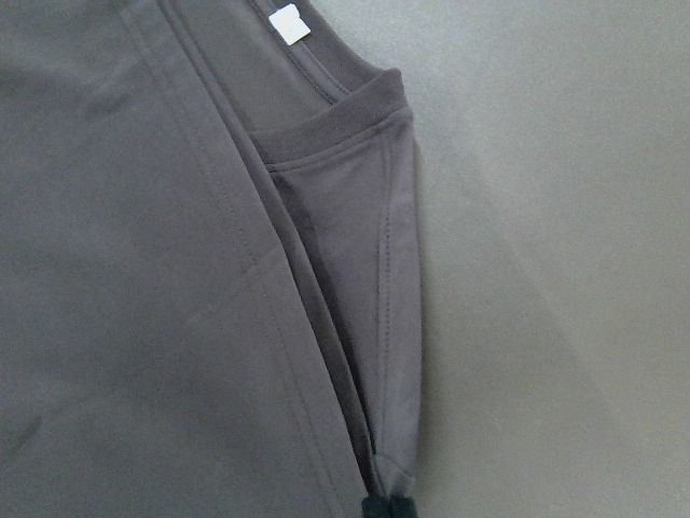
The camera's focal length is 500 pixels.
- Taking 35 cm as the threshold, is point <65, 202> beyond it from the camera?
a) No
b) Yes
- a
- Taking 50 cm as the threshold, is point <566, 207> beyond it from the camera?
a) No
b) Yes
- a
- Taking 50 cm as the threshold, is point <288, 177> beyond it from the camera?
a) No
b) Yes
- a
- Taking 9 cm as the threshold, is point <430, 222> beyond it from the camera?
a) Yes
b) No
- a
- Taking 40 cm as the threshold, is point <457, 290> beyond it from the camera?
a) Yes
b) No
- b
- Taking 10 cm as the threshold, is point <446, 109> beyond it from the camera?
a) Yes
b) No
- a
